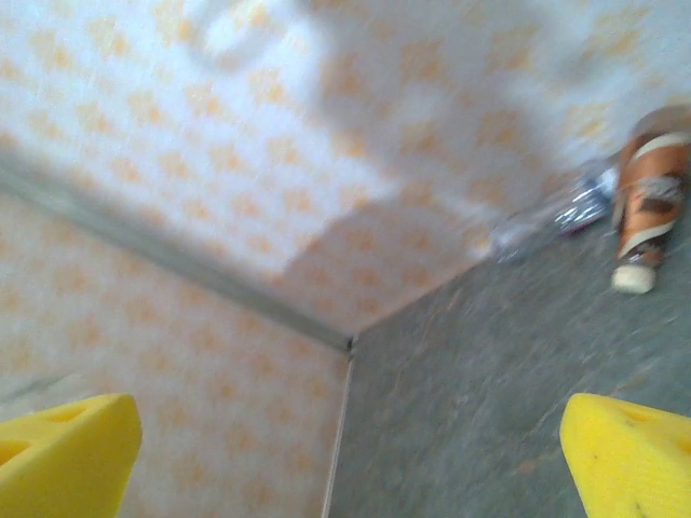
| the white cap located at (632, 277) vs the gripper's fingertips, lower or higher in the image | higher |
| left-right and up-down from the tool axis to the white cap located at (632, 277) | 27.8 centimetres right, then 12.8 centimetres down |
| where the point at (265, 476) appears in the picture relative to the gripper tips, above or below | below |
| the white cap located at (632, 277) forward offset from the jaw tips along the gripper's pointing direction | 29.3 centimetres |
